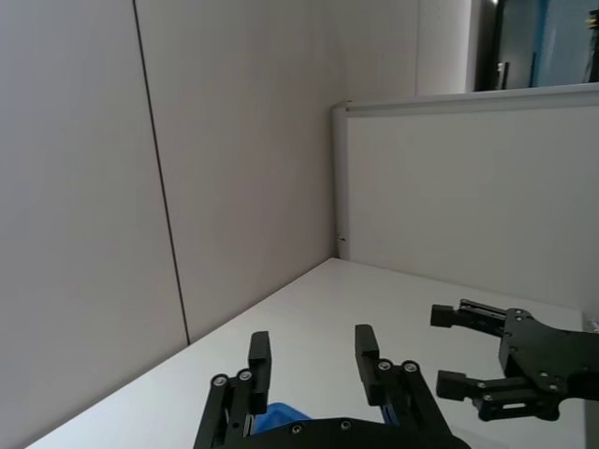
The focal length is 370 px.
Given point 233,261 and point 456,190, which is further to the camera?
point 456,190

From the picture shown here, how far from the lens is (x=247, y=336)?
1.920 feet

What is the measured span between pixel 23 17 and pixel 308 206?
0.540 metres

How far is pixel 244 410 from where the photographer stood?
136 millimetres

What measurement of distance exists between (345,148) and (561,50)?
1273mm

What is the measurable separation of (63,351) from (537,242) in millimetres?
718

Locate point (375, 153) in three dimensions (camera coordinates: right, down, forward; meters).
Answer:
(0.153, -0.134, 0.755)

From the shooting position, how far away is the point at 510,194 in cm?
63.4

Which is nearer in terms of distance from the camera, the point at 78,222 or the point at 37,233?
the point at 37,233

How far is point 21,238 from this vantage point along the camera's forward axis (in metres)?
0.371

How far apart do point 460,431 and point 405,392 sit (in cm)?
32.1

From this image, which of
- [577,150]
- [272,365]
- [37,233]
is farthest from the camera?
[577,150]

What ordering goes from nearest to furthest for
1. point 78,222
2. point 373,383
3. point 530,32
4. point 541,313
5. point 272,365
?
point 373,383 → point 78,222 → point 272,365 → point 541,313 → point 530,32

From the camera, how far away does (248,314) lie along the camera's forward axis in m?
0.647

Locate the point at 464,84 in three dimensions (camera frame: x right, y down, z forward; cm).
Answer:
(71.3, -58.5, 159.4)

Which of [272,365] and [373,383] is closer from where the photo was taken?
[373,383]

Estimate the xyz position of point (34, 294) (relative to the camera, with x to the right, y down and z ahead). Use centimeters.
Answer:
(-28.1, 7.9, 38.5)

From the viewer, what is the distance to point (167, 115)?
49.8 cm

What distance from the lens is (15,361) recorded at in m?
0.377

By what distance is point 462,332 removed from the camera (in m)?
0.566

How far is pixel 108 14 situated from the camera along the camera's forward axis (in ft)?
1.379

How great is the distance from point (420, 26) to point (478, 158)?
670 mm

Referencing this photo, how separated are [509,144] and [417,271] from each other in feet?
0.975
